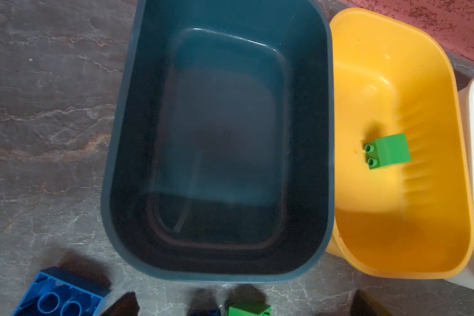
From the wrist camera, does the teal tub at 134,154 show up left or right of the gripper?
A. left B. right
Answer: A
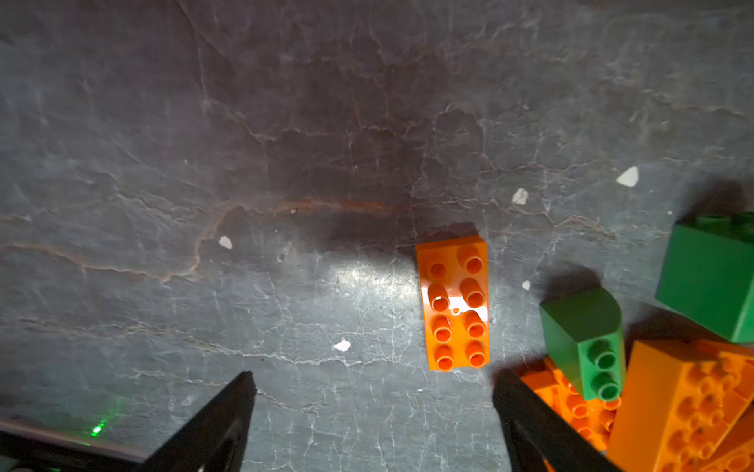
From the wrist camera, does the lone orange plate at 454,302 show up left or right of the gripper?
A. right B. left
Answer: A
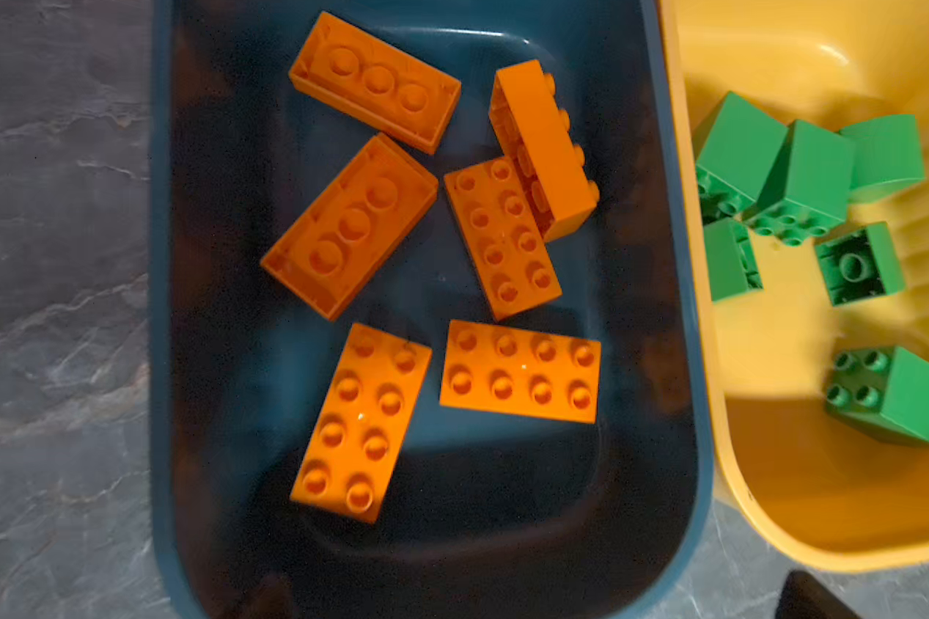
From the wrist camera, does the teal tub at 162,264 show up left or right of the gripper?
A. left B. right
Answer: A
